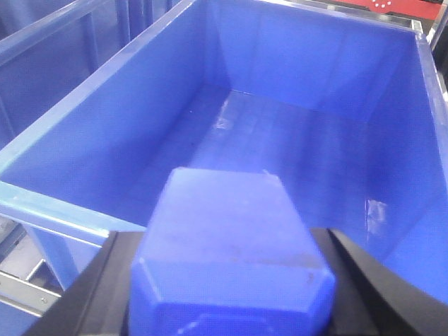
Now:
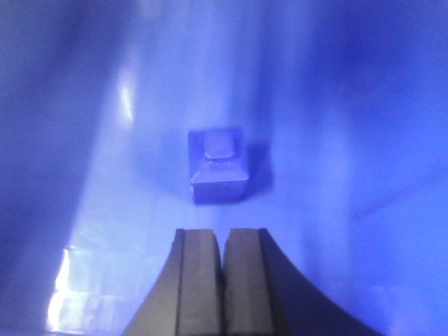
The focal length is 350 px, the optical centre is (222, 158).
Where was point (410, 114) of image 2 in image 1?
[411, 177]
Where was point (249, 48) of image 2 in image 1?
[296, 140]
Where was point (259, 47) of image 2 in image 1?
[303, 140]
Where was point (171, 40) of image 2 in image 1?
[239, 127]
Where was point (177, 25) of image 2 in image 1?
[245, 119]
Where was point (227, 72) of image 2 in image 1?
[277, 152]
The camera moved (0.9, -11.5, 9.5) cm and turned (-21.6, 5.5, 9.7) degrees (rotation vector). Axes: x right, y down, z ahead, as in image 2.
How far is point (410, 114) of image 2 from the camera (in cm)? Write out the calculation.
Match in image 1: (411, 177)
Lens distortion: small
Corrected for the turn = (411, 177) rotated by (21.6, -5.5, -9.7) degrees = (370, 13)
Disparity in y = 13 - 114 = -101 px
Pixels from centre = 13 - 158 = -145 px
Depth = (focal length * move down - pixels from centre * move ahead) / disparity = (350 * (-11.5) - (-145) * 9.5) / (-101) = (-4025 - (-1377.5)) / (-101) = -2647.5 / (-101) = 26.2 cm
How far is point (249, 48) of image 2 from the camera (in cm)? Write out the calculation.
Match in image 1: (296, 140)
Lens distortion: small
Corrected for the turn = (296, 140) rotated by (21.6, -5.5, -9.7) degrees = (251, -11)
Disparity in y = -11 - 48 = -59 px
Pixels from centre = -11 - 158 = -169 px
Depth = (focal length * move down - pixels from centre * move ahead) / disparity = (350 * (-11.5) - (-169) * 9.5) / (-59) = (-4025 - (-1605.5)) / (-59) = -2419.5 / (-59) = 41.0 cm
